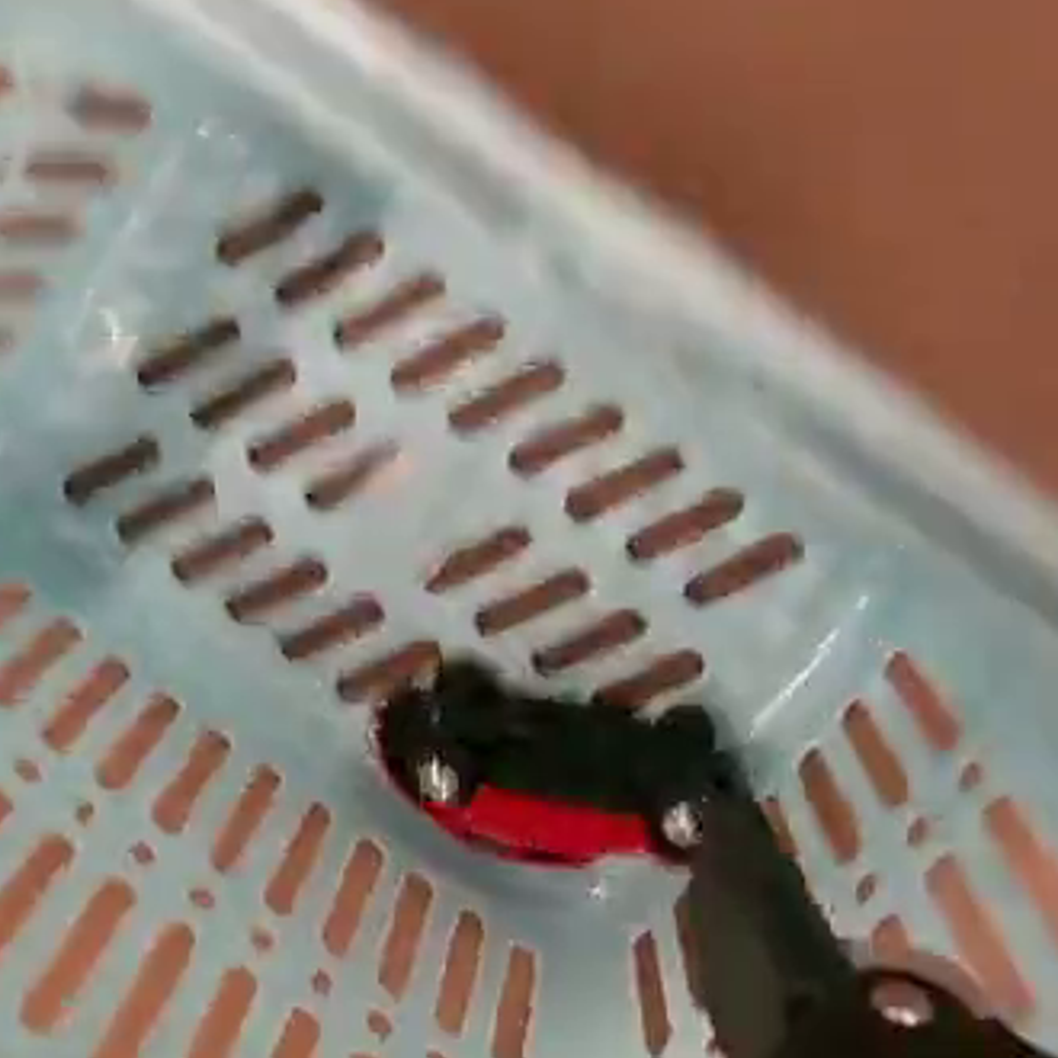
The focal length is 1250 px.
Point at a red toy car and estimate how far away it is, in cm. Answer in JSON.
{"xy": [562, 783], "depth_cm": 37.1}
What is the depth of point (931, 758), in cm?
31.4
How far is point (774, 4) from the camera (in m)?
0.346
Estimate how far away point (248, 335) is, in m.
0.382
